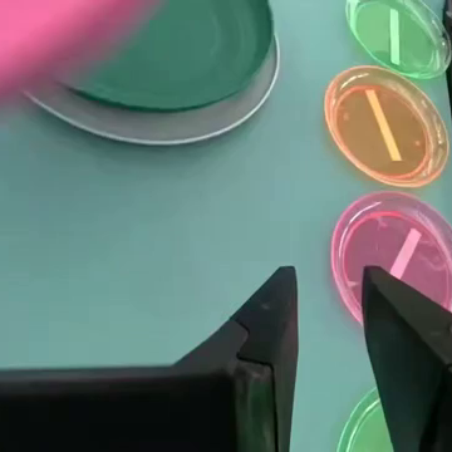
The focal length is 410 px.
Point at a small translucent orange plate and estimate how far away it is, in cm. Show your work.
Position in the image: (386, 126)
Endpoints: (336, 76), (436, 176)
Span in the image = √((436 − 336)² + (176 − 76)²) = 141 px
True span ≈ 16.1 cm
Distance = focal length × true span ÷ span in the image = 410 × 16.1 ÷ 141 = 46.8 cm
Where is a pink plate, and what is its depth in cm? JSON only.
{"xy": [394, 236], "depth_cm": 41.5}
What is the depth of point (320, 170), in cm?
41.6
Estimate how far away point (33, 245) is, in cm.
30.1
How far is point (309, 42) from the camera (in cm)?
48.3
